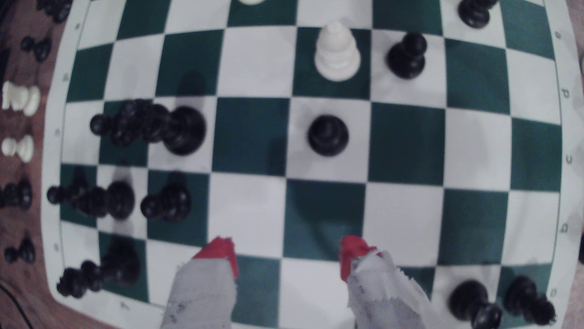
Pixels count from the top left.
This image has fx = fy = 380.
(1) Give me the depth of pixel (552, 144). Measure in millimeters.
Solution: 160
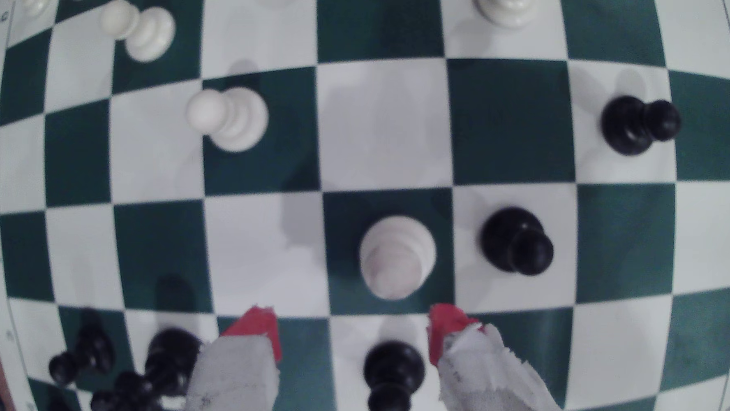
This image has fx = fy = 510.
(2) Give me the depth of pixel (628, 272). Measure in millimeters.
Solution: 138
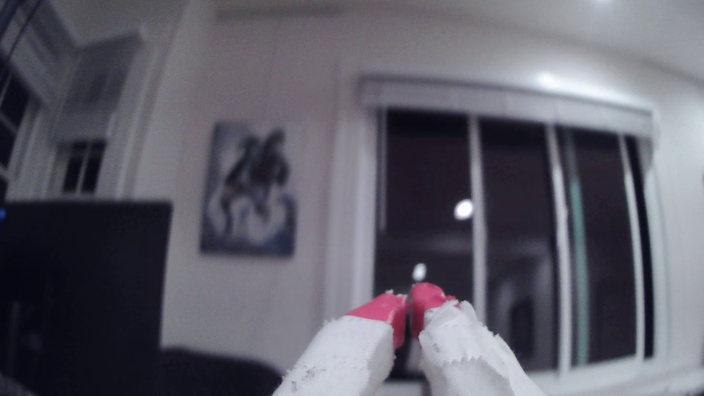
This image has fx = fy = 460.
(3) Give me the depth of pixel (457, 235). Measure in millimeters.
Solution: 1497
